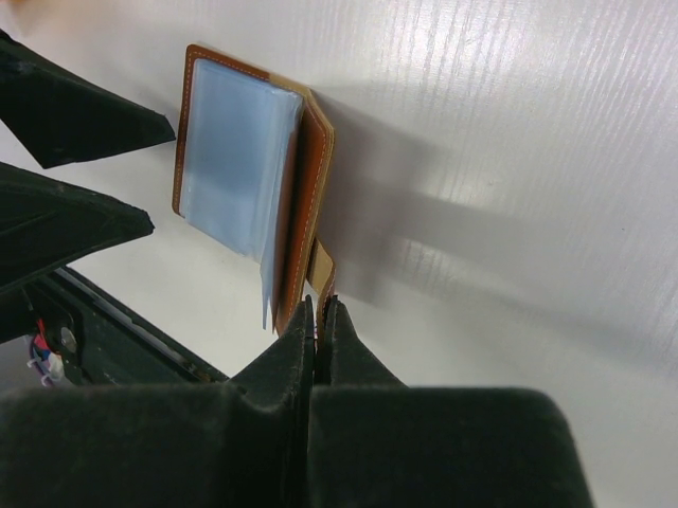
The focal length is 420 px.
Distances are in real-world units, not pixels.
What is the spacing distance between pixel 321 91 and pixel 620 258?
14.3 cm

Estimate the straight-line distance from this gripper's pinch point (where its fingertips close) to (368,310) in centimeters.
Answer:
6.9

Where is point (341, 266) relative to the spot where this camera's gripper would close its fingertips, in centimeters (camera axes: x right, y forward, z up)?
(0.6, 6.8, 1.5)

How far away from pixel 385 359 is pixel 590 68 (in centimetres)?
15.5

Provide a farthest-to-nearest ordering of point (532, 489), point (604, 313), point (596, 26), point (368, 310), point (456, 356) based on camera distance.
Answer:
point (368, 310)
point (456, 356)
point (604, 313)
point (596, 26)
point (532, 489)

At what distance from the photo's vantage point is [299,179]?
182 mm

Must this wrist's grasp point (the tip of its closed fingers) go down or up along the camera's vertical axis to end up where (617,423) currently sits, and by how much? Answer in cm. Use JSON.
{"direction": "down", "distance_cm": 4.7}

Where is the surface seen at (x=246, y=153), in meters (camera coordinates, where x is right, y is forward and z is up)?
(-0.050, 0.219, 0.054)

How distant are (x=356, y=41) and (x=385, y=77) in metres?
0.02

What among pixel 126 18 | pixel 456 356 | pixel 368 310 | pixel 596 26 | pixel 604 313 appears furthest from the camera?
pixel 126 18

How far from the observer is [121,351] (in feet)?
1.27

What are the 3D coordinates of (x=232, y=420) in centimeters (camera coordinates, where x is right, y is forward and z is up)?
(-1.0, 3.8, -1.5)

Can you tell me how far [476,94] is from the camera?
15.9 centimetres

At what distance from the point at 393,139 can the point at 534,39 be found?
0.210 feet

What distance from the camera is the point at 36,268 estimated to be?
0.17 metres

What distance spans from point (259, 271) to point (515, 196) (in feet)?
0.50

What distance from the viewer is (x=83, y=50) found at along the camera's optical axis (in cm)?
29.2

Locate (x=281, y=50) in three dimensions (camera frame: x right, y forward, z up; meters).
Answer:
(-0.030, 0.202, 0.101)

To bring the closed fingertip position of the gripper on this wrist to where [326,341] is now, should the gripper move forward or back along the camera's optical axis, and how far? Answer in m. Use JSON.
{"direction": "back", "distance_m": 0.045}

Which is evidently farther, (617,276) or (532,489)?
(617,276)

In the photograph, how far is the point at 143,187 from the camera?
0.30 metres

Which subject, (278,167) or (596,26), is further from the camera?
(278,167)

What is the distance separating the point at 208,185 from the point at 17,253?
0.10m

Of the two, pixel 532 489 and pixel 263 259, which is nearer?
pixel 532 489

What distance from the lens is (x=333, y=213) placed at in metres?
0.21

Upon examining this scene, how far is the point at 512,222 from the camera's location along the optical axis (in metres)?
0.17

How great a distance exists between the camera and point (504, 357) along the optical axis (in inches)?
7.15
